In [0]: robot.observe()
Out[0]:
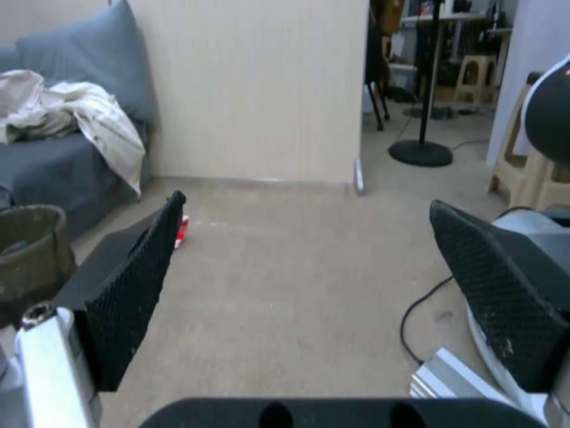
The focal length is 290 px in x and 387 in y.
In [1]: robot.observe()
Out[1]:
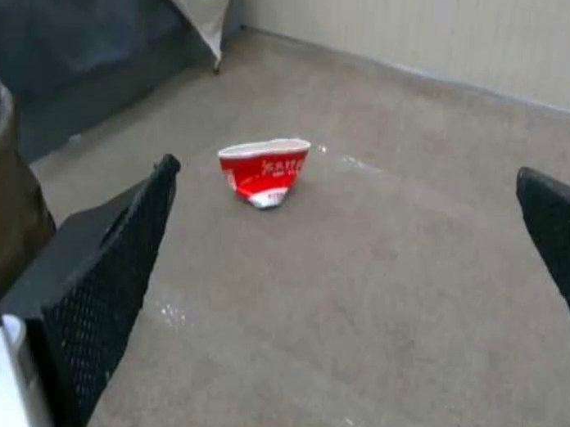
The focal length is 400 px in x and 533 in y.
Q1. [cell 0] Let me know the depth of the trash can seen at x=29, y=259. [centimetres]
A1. 64 cm.

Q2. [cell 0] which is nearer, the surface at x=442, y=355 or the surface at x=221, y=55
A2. The surface at x=442, y=355.

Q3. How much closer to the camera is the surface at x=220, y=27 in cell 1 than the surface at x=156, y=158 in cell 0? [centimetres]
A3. 65 cm.

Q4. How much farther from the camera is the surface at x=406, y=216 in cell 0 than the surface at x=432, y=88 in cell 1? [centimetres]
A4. 26 cm.

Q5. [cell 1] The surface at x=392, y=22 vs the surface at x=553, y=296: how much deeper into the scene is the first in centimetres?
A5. 50 cm.

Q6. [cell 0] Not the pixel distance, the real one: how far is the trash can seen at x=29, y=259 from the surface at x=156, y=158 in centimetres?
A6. 111 cm.

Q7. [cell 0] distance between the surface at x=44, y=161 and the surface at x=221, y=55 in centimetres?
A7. 84 cm.

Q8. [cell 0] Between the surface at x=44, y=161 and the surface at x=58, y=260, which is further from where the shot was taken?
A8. The surface at x=44, y=161.

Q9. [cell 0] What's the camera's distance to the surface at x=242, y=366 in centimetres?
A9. 72 cm.

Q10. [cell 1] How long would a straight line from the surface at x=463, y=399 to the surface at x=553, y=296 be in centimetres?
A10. 23 cm.

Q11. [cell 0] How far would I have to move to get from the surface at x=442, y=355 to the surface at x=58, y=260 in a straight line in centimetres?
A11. 93 cm.

